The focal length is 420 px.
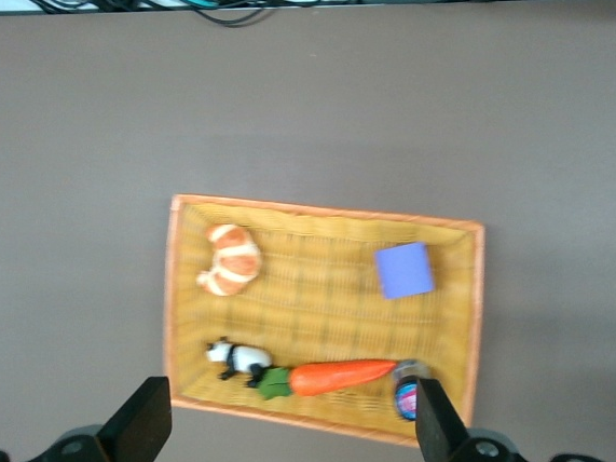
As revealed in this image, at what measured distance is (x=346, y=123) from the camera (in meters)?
0.580

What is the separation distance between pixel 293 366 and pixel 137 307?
254 mm

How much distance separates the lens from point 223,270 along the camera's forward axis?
22.01 inches

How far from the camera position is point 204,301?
60.3cm

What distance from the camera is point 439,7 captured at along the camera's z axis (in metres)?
0.559

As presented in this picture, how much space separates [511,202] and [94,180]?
0.603m

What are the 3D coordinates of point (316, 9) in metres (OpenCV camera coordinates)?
(0.012, -0.307, 0.587)

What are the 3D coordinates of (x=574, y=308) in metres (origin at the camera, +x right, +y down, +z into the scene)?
(0.349, 0.101, 0.530)

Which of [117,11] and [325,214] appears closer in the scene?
[325,214]

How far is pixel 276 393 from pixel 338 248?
0.213m

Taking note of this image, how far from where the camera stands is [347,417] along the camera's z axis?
532 mm

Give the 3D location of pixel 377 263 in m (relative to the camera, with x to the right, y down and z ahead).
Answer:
(0.086, 0.041, 0.518)

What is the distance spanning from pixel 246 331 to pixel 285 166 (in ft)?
0.795

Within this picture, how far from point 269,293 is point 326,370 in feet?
0.438

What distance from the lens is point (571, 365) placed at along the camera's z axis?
0.531 metres

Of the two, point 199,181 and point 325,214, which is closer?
point 325,214

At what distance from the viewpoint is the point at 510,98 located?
0.544m

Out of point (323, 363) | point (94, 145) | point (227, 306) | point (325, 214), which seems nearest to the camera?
point (325, 214)

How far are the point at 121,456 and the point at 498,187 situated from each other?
21.31 inches

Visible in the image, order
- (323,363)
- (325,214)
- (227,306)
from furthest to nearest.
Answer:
(227,306)
(323,363)
(325,214)

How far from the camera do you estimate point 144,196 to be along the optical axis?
24.83 inches

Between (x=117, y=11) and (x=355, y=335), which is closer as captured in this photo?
(x=355, y=335)

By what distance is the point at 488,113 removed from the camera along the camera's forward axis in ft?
1.798
